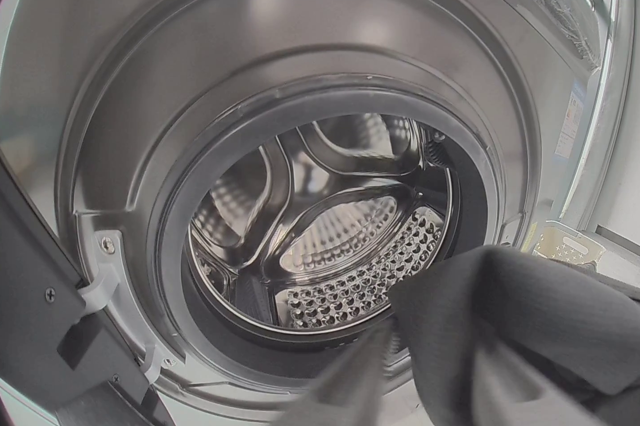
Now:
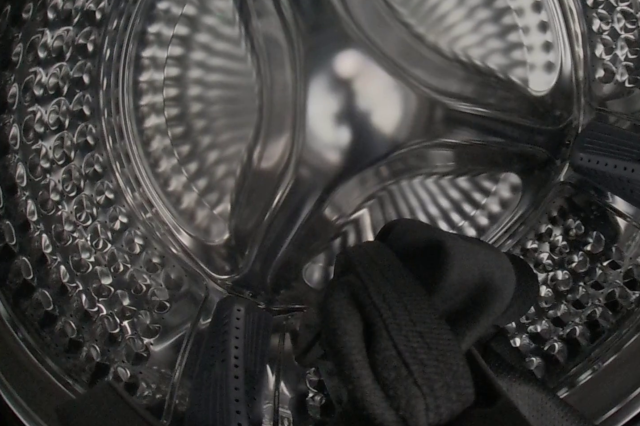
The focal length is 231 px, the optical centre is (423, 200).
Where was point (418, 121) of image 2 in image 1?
[334, 185]
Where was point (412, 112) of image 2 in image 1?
[334, 179]
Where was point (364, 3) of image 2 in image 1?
[313, 139]
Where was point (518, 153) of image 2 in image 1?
[389, 187]
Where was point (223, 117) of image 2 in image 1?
[253, 186]
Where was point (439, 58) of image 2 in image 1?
[344, 156]
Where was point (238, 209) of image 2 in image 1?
[256, 227]
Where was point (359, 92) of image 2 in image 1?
[313, 175]
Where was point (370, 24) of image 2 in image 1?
[316, 148]
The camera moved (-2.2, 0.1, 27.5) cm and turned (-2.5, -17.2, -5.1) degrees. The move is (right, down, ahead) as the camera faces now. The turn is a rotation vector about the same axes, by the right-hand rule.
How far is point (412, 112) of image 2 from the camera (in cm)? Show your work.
Same point in image 1: (334, 179)
Lens distortion: small
Corrected for the turn = (334, 179) rotated by (2.5, 17.2, 5.1) degrees = (410, 166)
Disparity in y = 166 - 112 = 54 px
Pixels from centre = 166 - 200 = -34 px
Depth = (focal length · move down - pixels from centre · move ahead) / disparity = (231 · 0.1 - (-34) · 27.5) / 54 = (23.1 - (-935)) / 54 = 958.1 / 54 = 17.7 cm
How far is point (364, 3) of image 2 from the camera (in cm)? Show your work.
Same point in image 1: (313, 139)
Lens distortion: too large to triangulate
Depth by eye ≈ 12.4 cm
